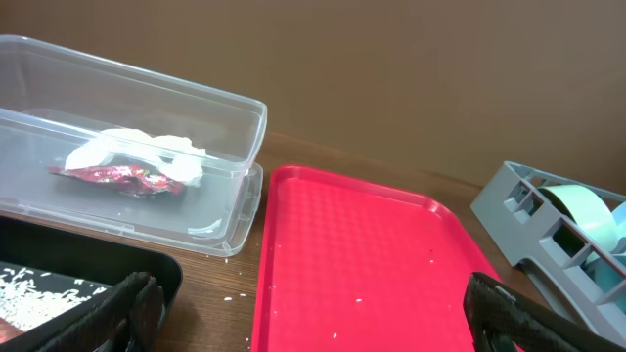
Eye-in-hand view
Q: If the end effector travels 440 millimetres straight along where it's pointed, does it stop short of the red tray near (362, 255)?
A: No
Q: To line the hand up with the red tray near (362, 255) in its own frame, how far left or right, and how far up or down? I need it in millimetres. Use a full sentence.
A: It's 58 millimetres right and 177 millimetres down in the gripper's frame.
